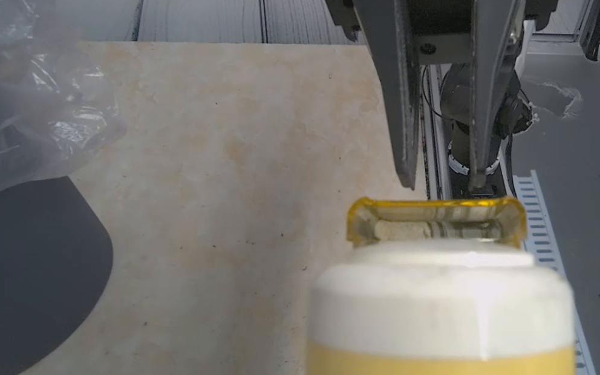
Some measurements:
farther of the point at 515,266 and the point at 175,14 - the point at 175,14
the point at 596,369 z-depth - 32.3 cm
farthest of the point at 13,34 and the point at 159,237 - the point at 159,237
